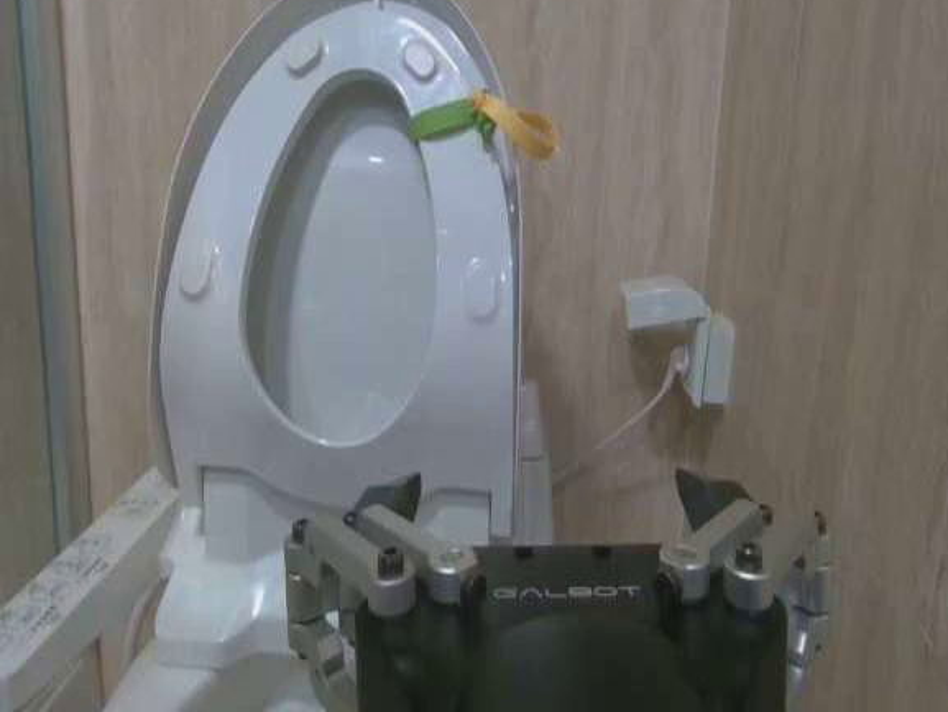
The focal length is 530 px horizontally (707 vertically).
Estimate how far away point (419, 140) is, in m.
0.567
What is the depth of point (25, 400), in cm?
87.3
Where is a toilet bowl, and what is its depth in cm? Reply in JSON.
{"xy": [337, 305], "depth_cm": 60.6}
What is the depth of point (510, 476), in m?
0.525
